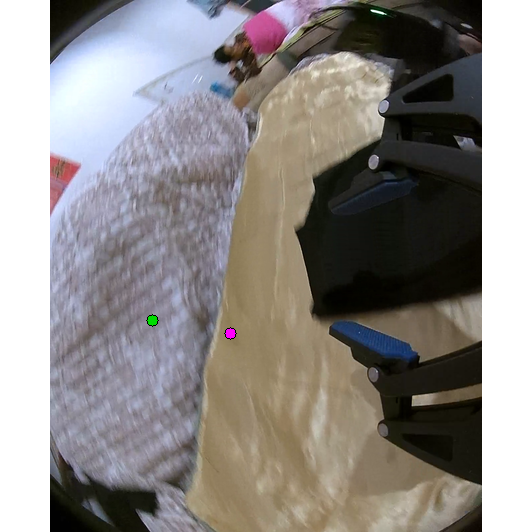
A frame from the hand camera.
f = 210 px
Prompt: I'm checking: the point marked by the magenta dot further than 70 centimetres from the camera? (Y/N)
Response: N

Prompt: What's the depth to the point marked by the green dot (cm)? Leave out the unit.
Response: 37.3

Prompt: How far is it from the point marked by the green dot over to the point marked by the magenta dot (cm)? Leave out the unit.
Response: 18.6

